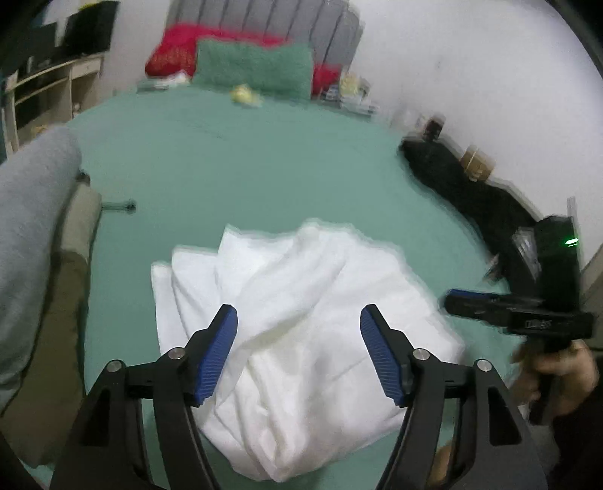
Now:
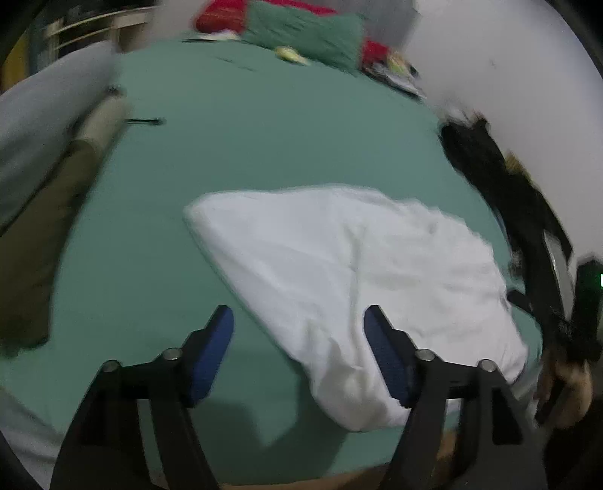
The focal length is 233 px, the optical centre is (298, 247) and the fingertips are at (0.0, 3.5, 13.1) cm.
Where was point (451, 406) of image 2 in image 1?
[447, 406]
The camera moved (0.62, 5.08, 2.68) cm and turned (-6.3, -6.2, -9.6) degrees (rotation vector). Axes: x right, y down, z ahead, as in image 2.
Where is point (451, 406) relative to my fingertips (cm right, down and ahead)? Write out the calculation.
Match in image 1: (447, 406)
Lens distortion: too large to triangulate
Depth by eye: about 14.0 cm
Right of the camera: about 13.9 cm
Down from the camera: about 14.5 cm
Offset = (right, down, depth) - fingertips = (13.9, 14.5, 14.0) - (0.0, 3.5, 13.1) = (13.9, 11.0, 0.9) cm
Is that point where the fingertips would close? no
